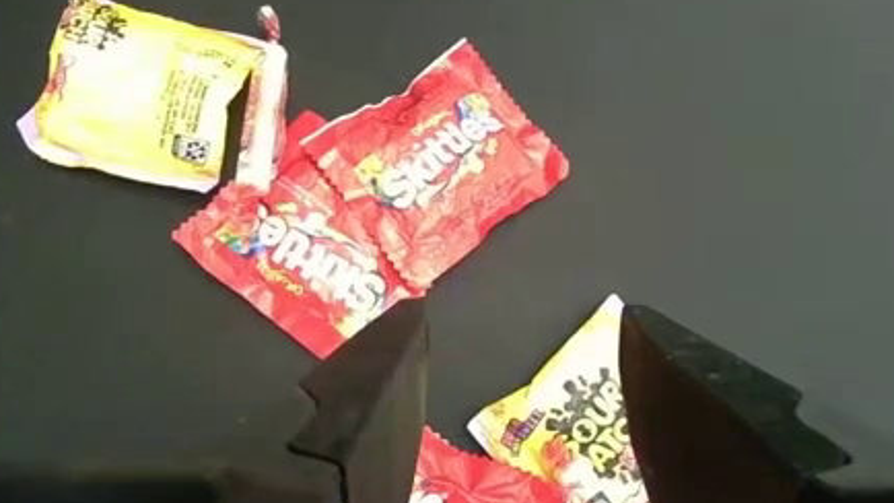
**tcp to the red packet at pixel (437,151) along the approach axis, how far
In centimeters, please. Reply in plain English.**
Moving straight along its axis, the tool tip reaches the level of the red packet at pixel (437,151) after 15.1 centimeters.

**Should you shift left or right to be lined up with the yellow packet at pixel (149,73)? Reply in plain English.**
The side of the gripper that the yellow packet at pixel (149,73) is on is the left.

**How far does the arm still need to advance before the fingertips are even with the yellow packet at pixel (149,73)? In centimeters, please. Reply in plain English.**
Looking down the gripper's axis, the fingertips are behind the yellow packet at pixel (149,73) by 15.0 centimeters.

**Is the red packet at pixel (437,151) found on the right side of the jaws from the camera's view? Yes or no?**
No.

